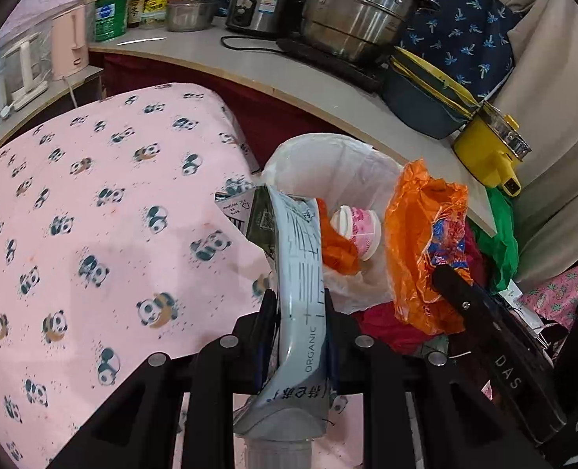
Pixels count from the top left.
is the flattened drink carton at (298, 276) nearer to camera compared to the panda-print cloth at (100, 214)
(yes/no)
yes
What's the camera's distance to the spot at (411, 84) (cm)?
That's 36.2cm.
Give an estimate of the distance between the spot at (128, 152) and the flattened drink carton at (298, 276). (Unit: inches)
It comes to 11.3in.
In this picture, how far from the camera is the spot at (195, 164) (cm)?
The camera is 26.0cm from the spot at (195, 164).
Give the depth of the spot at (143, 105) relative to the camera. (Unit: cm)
Its depth is about 30.3cm.
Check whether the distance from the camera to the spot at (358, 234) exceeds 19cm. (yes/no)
yes
